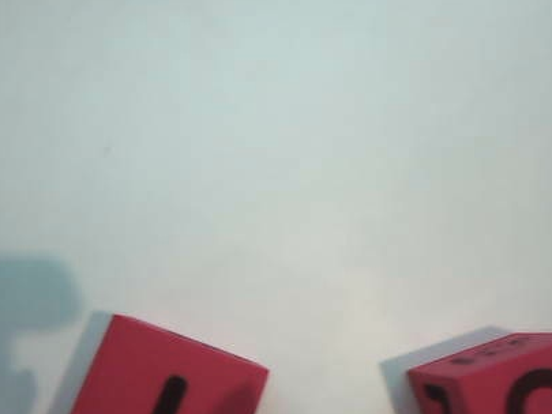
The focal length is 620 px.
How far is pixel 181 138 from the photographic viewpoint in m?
0.263

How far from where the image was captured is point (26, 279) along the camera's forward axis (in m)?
0.244

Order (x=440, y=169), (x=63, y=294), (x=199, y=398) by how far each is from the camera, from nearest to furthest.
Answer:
(x=199, y=398)
(x=63, y=294)
(x=440, y=169)

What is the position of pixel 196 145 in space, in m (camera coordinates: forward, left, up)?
(0.263, 0.033, 0.026)

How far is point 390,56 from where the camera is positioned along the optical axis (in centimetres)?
28.2

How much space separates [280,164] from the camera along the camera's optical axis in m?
0.265

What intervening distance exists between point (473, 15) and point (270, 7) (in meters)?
0.096

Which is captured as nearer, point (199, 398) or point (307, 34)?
point (199, 398)

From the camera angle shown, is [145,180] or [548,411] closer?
[548,411]

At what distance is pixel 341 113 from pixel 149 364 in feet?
0.457

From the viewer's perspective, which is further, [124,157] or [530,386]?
[124,157]

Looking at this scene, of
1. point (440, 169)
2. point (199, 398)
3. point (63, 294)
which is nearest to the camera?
point (199, 398)

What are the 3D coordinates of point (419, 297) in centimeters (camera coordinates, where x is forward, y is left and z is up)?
(25.8, -6.1, -3.8)

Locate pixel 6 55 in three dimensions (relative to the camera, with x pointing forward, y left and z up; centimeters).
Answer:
(26.4, 11.0, 6.2)

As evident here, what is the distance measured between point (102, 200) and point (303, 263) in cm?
8.5

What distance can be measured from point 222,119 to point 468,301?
0.131 m

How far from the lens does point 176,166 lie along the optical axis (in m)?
0.260

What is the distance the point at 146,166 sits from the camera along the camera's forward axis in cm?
25.9

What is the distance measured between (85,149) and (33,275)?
2.14 inches

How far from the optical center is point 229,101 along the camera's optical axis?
10.60 inches

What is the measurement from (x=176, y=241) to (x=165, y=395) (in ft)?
0.254

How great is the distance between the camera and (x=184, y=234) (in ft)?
0.835

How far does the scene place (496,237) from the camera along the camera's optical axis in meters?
0.267
